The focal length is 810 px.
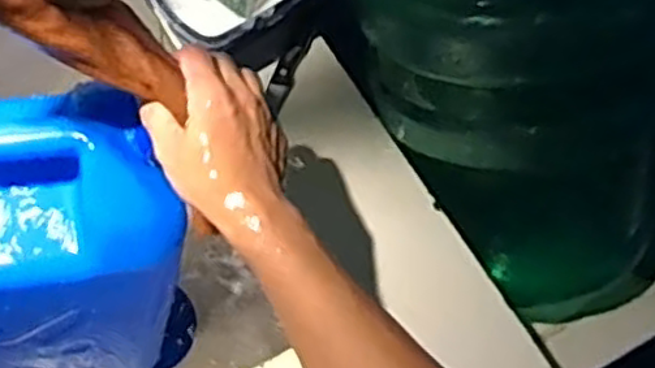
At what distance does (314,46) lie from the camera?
80.7 cm

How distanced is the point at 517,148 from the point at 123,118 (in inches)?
13.68

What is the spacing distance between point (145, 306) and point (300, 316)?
0.838 feet

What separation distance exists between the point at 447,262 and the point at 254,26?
27.6 centimetres

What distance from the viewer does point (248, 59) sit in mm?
787

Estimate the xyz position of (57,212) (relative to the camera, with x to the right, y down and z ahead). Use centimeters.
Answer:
(-20.0, 2.3, 58.2)

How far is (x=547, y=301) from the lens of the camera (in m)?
0.911

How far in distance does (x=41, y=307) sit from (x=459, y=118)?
38.1cm

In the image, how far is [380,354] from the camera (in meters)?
0.466

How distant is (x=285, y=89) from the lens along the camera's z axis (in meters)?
0.786

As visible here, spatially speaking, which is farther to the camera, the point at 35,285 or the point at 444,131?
the point at 444,131

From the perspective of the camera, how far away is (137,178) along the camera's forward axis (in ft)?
1.885

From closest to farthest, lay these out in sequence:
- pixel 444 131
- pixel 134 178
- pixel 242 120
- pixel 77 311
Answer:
pixel 242 120, pixel 134 178, pixel 77 311, pixel 444 131

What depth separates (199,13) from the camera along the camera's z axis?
778 millimetres

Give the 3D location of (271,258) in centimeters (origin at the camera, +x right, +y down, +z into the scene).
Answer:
(-3.4, 4.3, 48.5)

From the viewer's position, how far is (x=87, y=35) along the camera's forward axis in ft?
1.574

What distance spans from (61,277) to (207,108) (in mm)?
182

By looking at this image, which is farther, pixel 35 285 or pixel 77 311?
pixel 77 311

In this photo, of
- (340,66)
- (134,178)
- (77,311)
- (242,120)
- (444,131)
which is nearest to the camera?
(242,120)

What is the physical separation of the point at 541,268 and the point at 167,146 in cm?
49.6

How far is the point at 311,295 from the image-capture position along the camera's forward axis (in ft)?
1.561

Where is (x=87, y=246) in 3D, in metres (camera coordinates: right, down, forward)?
(-0.175, 0.047, 0.578)
